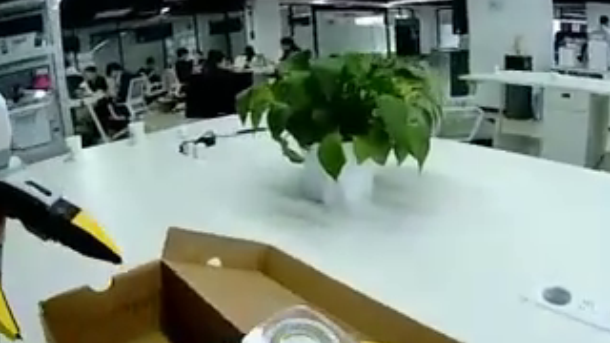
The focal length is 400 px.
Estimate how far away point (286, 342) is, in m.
0.11
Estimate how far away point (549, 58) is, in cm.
446.6
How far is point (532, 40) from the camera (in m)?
4.55
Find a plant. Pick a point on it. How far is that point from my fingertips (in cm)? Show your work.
Where the fingertips would meet: at (330, 337), depth ~ 12.8 cm
Plant: at (374, 103), depth ~ 66.1 cm
Ahead = object depth - fingertip depth = 66.1 - 12.8 = 53.3 cm
Right of the fingertips ~ 11.8 cm
Down from the fingertips ~ -17.3 cm
Straight-line distance = sqrt(ahead**2 + right**2 + down**2) = sqrt(53.3**2 + 11.8**2 + (-17.3)**2) = 57.3 cm
